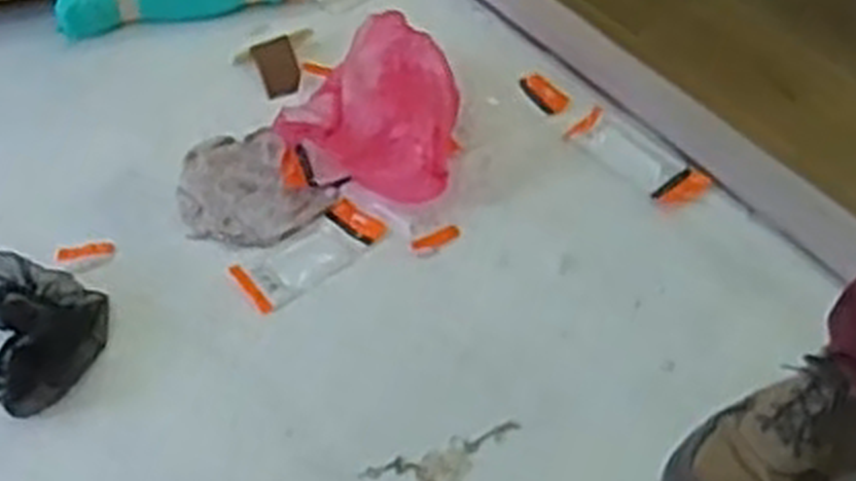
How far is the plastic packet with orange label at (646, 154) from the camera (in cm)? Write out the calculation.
Edge pixels: (574, 120), (700, 200)
Physical span ≈ 17.1 cm
Apparent span = sqrt((700 - 574)^2 + (200 - 120)^2) = 149 px
Focal length ≈ 1150 px
Distance from the camera = focal length * physical span / apparent span = 1150 * 17.1 / 149 = 132.0 cm
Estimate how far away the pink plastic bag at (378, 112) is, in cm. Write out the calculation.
Edge pixels: (444, 53), (320, 186)
Physical span ≈ 20.8 cm
Apparent span = sqrt((444 - 320)^2 + (186 - 53)^2) = 182 px
Distance from the camera = focal length * physical span / apparent span = 1150 * 20.8 / 182 = 131.4 cm
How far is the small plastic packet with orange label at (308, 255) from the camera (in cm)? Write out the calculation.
Edge pixels: (245, 298), (382, 218)
Physical span ≈ 17.3 cm
Apparent span = sqrt((382 - 245)^2 + (298 - 218)^2) = 159 px
Distance from the camera = focal length * physical span / apparent span = 1150 * 17.3 / 159 = 125.1 cm
